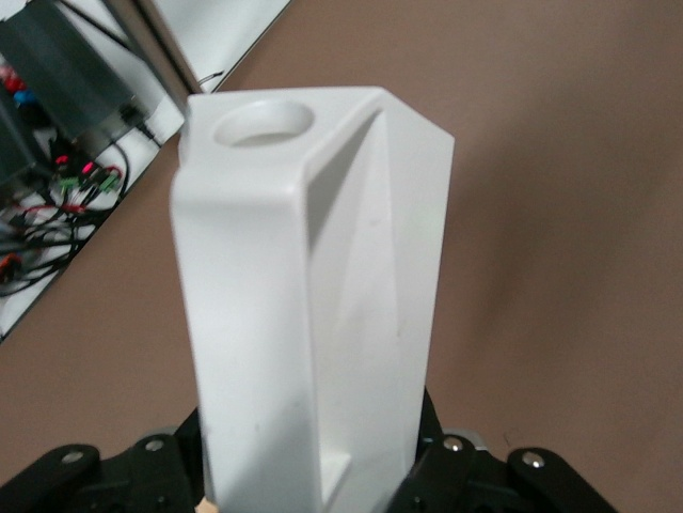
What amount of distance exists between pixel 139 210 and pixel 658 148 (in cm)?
83.1

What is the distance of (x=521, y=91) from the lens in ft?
2.21

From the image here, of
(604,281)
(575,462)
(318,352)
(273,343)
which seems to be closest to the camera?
(273,343)

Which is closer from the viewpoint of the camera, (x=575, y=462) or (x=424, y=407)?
(x=424, y=407)

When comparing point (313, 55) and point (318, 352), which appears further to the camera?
point (313, 55)

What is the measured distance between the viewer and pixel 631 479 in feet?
1.90

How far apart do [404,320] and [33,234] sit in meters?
0.69

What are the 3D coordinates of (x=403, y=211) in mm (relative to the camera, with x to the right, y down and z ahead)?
(18, -15, 127)

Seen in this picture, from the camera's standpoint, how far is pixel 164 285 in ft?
2.04

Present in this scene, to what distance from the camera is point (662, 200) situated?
0.65m

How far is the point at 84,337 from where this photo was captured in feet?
1.99

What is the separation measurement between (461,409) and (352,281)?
0.54m

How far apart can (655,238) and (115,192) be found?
2.757 ft

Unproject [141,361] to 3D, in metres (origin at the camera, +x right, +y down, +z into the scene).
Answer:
(-0.298, 0.147, 0.602)

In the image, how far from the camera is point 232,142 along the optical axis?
0.11 meters

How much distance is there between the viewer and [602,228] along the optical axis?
2.093 feet

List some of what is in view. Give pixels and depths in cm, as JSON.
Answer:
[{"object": "cup", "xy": [310, 310], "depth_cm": 9.6}]

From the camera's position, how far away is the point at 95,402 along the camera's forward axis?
1.944 ft
